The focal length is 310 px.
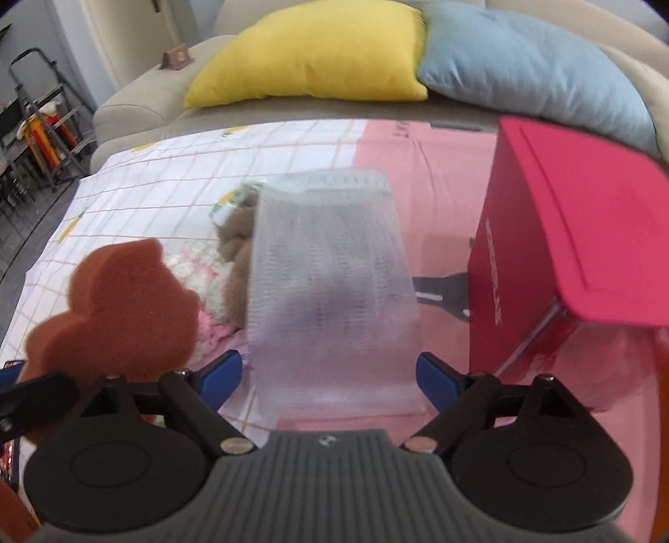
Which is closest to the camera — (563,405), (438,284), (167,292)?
(563,405)

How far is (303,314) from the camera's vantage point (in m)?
0.165

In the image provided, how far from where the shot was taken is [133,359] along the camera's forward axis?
4.91 inches

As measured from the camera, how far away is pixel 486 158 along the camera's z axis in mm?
296

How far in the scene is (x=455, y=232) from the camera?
24.3cm

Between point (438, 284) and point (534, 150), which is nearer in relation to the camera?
point (534, 150)

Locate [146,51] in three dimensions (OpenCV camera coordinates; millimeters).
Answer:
(-1508, -1891, 1693)

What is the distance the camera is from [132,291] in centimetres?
12.5

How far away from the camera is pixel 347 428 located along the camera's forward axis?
17.1cm

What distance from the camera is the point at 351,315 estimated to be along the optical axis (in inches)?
6.61

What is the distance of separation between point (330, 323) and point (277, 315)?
29mm

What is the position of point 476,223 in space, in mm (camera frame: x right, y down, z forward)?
(124, -50, 245)

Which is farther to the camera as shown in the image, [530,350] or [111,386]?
[530,350]

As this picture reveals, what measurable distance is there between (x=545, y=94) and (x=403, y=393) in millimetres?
422

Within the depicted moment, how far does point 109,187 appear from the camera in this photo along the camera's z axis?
408 mm

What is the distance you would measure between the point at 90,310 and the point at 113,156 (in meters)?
0.591

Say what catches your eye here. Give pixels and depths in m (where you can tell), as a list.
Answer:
- red box [556, 267]: 0.077 m
- mesh bag [330, 293]

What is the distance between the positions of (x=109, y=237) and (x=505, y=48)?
59.7 centimetres
